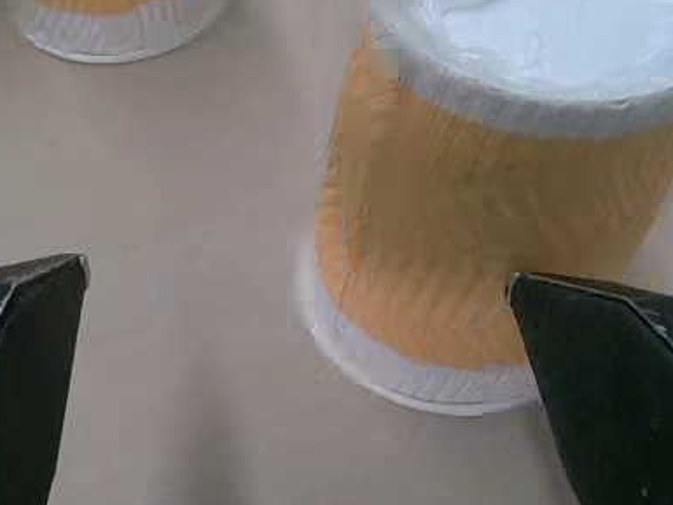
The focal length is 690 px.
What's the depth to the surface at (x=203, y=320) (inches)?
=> 6.7
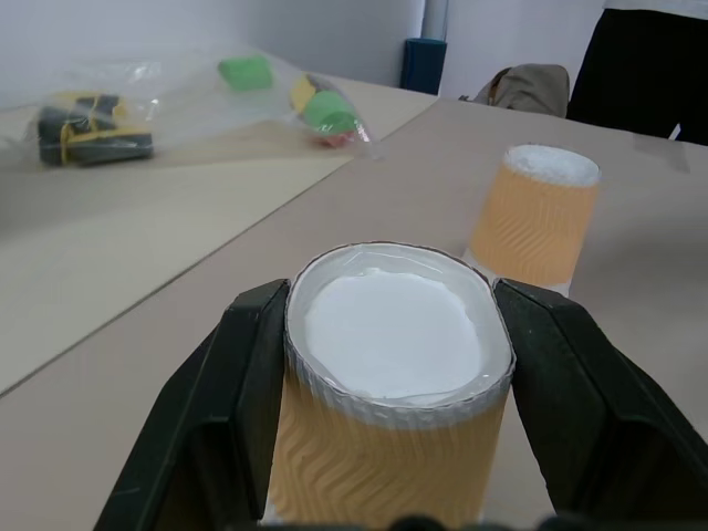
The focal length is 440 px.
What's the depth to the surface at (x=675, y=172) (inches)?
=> 19.6
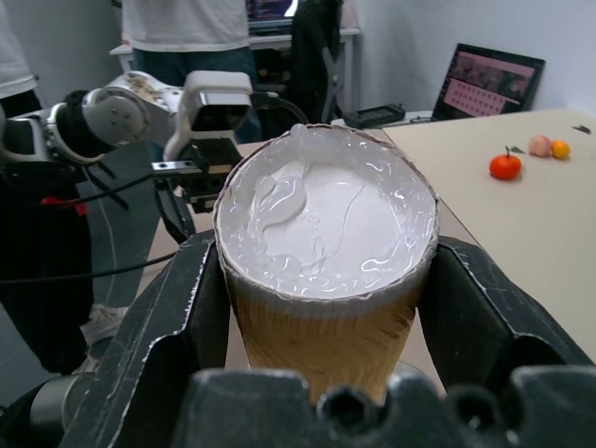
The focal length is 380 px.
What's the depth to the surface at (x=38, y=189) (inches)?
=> 15.3
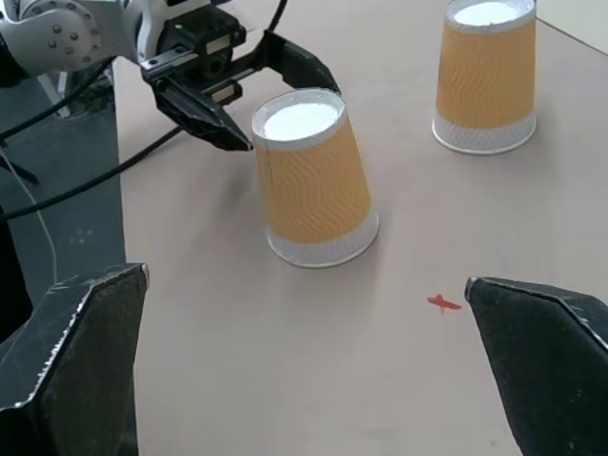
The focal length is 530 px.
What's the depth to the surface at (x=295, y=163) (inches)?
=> 11.5
